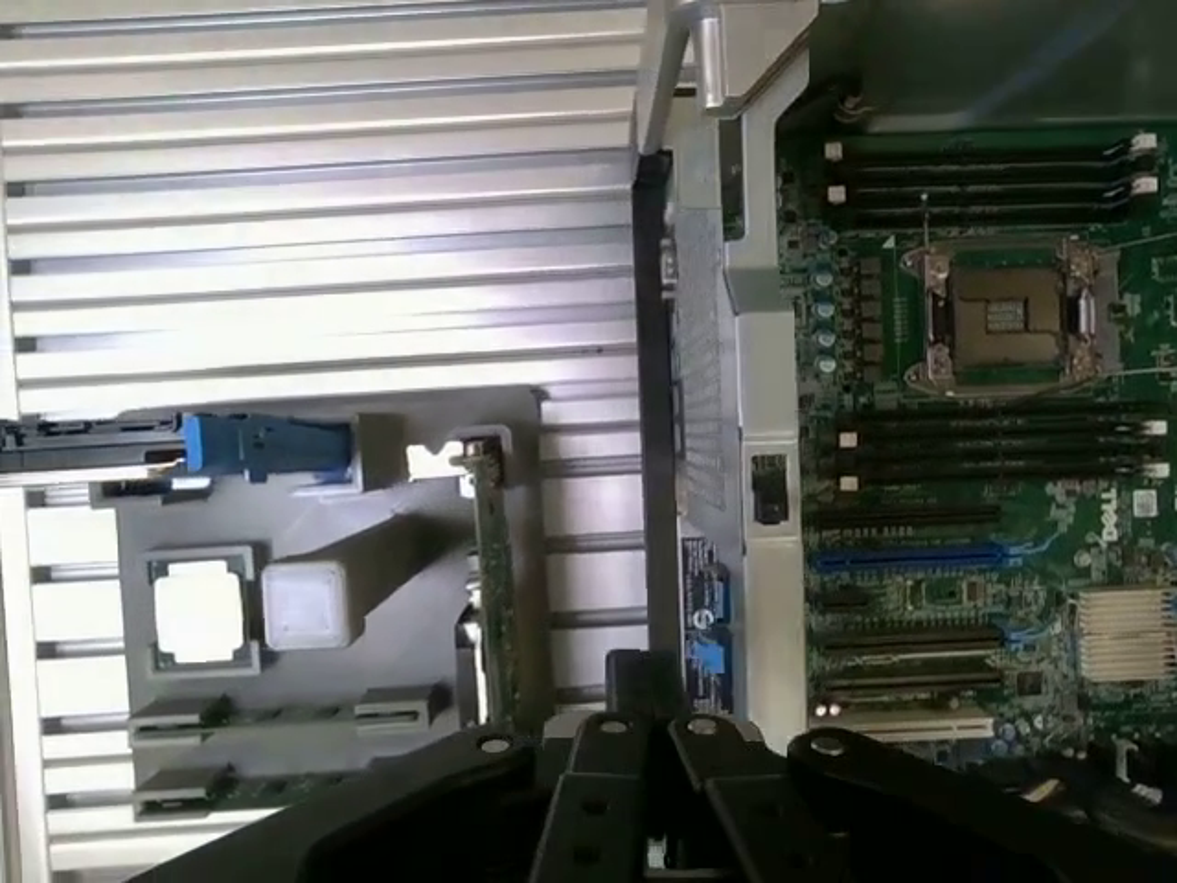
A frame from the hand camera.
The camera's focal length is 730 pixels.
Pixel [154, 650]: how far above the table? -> It's 0.8 inches up.
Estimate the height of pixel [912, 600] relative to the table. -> Its height is 0.8 inches.
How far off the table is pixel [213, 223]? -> Its height is 0.0 inches.
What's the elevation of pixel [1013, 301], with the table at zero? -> Its height is 0.9 inches.
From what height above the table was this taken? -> It's 14.8 inches up.
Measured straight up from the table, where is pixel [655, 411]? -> It's 0.8 inches up.
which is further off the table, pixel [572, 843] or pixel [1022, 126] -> Pixel [572, 843] is higher.
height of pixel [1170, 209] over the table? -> It's 1.0 inches up.
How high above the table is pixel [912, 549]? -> It's 0.9 inches up.
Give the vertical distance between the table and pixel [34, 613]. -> Its height is 0.0 inches.
